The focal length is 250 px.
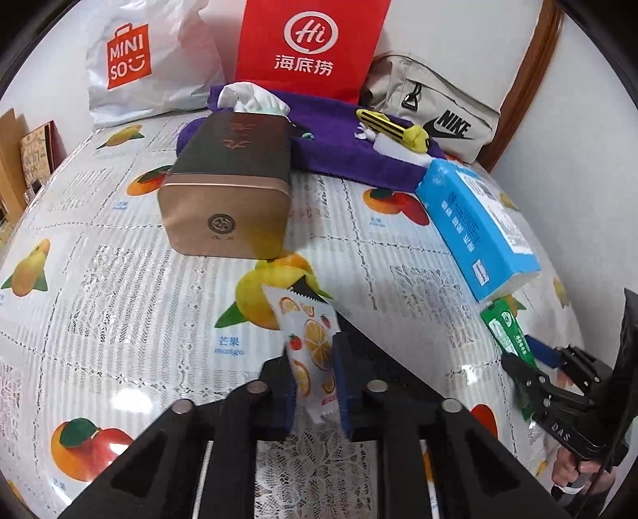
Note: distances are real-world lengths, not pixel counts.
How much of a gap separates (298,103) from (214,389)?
0.412 m

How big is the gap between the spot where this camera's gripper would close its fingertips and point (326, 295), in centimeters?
4.3

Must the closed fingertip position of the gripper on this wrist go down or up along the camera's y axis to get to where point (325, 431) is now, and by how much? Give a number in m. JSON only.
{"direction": "down", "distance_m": 0.051}

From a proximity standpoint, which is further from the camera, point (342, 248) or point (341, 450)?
point (342, 248)

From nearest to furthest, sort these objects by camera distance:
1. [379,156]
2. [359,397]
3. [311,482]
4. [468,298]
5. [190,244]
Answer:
[359,397] → [311,482] → [190,244] → [468,298] → [379,156]

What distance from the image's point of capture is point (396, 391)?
7.3cm

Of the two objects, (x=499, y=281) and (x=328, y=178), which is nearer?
(x=499, y=281)

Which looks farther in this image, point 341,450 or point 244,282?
point 244,282

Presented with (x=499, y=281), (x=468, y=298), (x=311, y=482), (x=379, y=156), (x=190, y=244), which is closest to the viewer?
(x=311, y=482)

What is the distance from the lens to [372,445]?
11.5 centimetres

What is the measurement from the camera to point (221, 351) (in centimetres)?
12.8

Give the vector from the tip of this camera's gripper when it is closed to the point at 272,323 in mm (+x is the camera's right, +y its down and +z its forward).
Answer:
(-26, -7, 15)

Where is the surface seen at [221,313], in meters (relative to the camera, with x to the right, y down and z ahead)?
(-0.057, 0.022, 0.141)

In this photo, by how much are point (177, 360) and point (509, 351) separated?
0.875 feet

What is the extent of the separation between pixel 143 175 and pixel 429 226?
313 mm

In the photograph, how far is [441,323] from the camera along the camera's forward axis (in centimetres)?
17.5

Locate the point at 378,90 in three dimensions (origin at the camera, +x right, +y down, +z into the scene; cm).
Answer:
(12.2, -35.7, 35.8)

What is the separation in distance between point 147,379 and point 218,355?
0.047 m

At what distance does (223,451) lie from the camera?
4.8 cm

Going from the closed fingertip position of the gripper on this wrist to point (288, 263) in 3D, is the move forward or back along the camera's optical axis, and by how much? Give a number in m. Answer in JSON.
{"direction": "forward", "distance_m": 0.045}

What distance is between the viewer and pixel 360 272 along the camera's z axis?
7.28 inches

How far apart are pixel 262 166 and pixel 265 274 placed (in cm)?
7.2

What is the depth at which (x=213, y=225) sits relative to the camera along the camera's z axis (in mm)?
139

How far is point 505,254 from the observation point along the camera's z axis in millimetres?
163

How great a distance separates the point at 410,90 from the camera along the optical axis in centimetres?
34.5

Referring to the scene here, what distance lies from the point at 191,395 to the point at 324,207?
0.185 m

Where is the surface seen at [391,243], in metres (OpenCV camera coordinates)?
(0.070, -0.030, 0.214)
